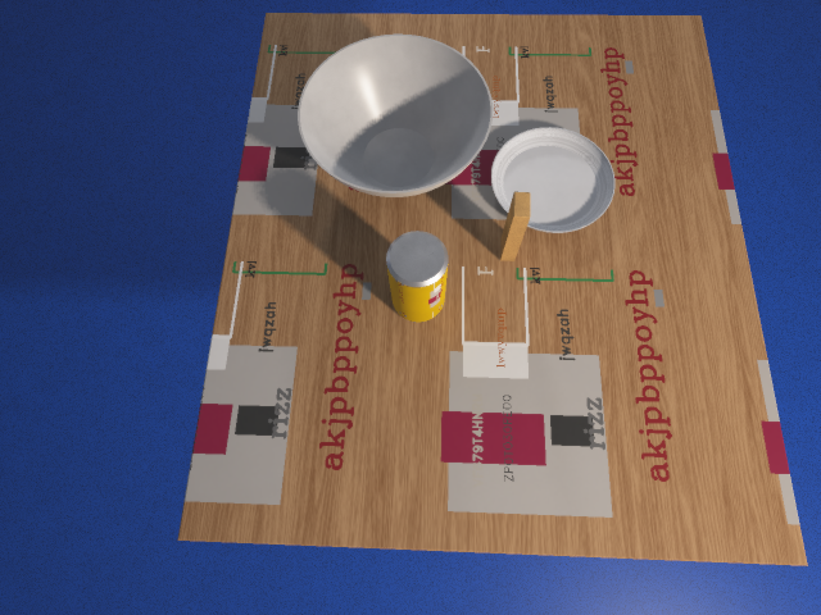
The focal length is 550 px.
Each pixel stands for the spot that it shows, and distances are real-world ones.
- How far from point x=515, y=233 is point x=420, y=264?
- approx. 0.134 m
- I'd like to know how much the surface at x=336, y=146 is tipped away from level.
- approx. 51°
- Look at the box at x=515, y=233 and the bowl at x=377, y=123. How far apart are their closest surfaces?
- approx. 0.064 m
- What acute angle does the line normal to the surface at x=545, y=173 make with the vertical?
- approx. 0°
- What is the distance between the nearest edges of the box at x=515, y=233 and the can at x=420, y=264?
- approx. 0.085 m
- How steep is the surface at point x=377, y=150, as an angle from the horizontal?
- approx. 0°
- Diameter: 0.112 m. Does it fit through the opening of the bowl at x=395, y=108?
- yes
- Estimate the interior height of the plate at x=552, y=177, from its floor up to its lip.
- approx. 0.016 m
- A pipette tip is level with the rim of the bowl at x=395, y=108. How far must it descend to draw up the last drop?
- approx. 0.097 m
